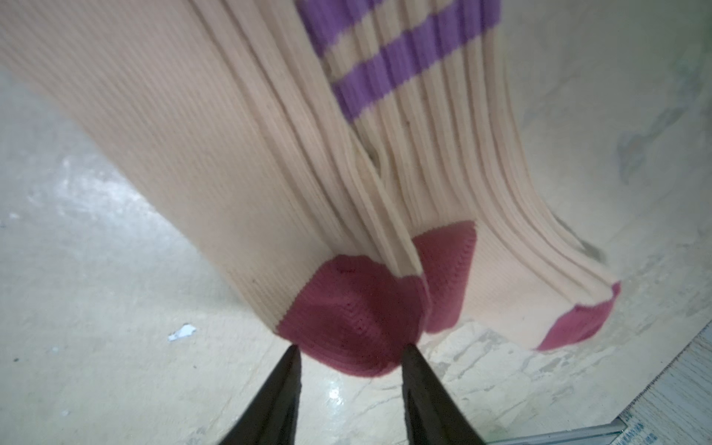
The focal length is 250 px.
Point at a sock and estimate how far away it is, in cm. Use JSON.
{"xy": [194, 87], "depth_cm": 7.0}
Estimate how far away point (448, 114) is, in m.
0.09
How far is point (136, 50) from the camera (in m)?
0.07
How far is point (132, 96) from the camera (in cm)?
6.9
